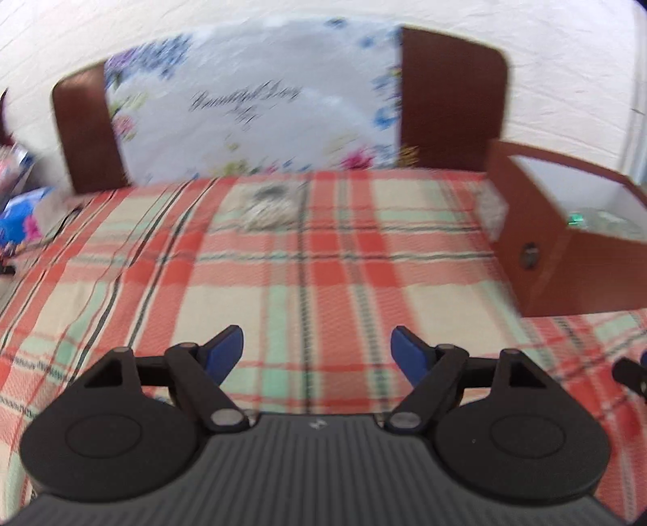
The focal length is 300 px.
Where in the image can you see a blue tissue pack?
(22,212)

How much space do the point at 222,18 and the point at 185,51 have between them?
7.5cm

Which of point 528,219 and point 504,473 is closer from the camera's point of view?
point 504,473

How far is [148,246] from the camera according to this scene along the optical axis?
0.310 meters

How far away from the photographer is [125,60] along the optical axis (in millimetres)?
329

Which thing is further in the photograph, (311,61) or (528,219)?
(311,61)

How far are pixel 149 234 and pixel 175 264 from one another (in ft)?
0.267

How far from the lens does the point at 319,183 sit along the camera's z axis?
0.408 m

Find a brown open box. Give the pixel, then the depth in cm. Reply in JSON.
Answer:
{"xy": [566, 242], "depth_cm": 16.6}

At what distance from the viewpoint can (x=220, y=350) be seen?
4.36 inches

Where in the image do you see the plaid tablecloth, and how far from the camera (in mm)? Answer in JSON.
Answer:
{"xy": [324, 275], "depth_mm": 271}

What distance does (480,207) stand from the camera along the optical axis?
0.330 metres

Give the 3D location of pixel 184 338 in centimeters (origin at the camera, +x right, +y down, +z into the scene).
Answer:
(-10.4, 6.1, 22.0)

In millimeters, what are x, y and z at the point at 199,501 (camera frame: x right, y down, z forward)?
(-19, 40, 35)

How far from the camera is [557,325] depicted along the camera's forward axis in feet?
0.691

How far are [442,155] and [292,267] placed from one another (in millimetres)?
343

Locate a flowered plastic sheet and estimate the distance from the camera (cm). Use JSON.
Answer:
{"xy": [251, 109], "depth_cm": 40.3}

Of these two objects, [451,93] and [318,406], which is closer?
[318,406]

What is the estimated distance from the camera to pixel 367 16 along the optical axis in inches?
13.10

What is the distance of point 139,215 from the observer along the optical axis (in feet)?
1.207

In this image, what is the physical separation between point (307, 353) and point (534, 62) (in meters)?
0.604
